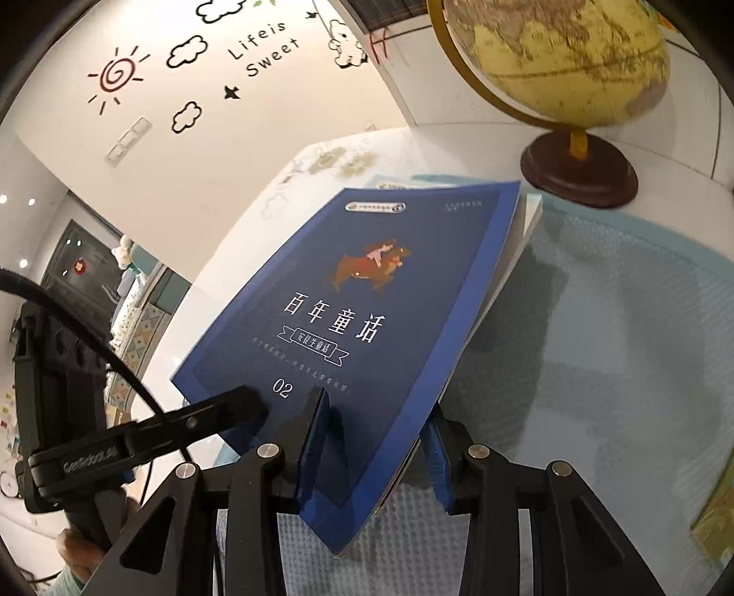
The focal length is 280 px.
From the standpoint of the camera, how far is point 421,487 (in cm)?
15.0

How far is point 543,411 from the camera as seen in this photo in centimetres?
13.7

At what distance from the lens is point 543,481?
0.203ft

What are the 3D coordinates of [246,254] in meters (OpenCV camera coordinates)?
(-0.209, -0.120, 0.436)

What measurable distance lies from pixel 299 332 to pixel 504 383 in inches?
4.93

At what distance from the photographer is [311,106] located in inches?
48.40

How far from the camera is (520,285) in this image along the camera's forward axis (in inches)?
7.02

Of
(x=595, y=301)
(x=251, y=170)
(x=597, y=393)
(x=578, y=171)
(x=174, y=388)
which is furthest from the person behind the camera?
(x=251, y=170)

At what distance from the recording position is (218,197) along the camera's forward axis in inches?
44.22

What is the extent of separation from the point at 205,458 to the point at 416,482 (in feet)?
0.82

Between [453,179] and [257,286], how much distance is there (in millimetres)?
231

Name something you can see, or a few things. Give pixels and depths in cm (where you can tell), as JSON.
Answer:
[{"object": "blue book", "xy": [367, 330], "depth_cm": 13.6}, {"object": "bench", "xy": [619, 321]}, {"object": "mat", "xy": [619, 344]}]

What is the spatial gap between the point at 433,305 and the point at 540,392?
0.09 meters

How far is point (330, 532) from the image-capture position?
0.09 meters

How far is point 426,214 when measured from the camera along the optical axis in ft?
0.54

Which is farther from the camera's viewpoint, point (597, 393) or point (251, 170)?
point (251, 170)

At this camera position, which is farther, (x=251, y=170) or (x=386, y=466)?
(x=251, y=170)

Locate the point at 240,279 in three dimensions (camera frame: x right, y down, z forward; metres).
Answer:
(-0.203, -0.072, 0.404)
